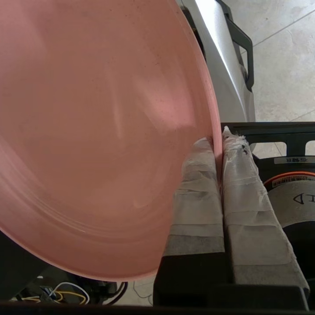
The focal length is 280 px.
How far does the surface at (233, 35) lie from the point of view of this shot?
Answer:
Depth: 76.1 cm.
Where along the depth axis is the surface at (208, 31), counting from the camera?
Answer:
I'd say 72.7 cm.
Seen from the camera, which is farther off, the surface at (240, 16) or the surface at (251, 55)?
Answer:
The surface at (240, 16) sits farther back.
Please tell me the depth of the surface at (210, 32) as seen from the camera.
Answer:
The surface at (210, 32) sits about 73.2 cm away.
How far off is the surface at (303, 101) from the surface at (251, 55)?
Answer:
Roughly 34.8 cm in a straight line.
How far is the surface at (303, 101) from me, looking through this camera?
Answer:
About 98.2 cm.
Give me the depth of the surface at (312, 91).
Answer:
The camera is 95.4 cm from the surface at (312, 91).
